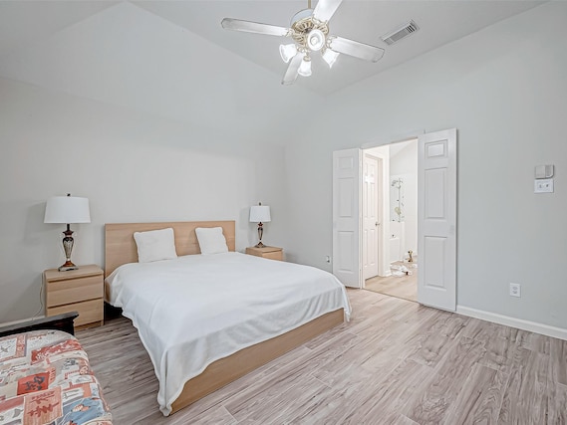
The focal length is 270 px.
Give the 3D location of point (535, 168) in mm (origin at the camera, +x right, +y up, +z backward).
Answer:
(2468, 428, -2541)

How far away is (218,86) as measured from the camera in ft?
12.0

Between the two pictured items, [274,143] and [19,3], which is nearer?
[19,3]

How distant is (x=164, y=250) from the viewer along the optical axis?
3536 millimetres

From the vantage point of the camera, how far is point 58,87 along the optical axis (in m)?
3.05

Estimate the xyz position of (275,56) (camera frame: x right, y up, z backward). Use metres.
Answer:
(-0.09, 1.94, -3.36)

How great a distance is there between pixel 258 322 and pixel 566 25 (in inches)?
149

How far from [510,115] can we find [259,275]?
3024 millimetres

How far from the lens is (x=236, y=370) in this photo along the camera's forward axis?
1.96m

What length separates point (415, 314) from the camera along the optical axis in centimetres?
311

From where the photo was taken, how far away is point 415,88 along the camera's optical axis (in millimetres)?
3400

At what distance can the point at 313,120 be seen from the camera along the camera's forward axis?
4.78 m

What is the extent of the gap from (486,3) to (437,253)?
2576mm

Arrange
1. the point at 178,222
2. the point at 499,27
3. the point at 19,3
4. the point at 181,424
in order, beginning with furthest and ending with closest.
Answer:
1. the point at 178,222
2. the point at 499,27
3. the point at 19,3
4. the point at 181,424

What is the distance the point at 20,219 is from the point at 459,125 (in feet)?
15.9

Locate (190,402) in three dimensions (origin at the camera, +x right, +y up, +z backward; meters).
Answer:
(-0.58, -1.21, -1.75)

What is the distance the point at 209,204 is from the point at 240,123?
54.9 inches

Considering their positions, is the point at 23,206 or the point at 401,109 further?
the point at 401,109

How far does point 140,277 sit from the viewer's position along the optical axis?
2.67 m

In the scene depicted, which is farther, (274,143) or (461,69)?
(274,143)

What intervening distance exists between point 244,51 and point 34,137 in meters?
2.46

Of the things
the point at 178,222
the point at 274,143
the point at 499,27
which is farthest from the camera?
the point at 274,143

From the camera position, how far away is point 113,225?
3395mm
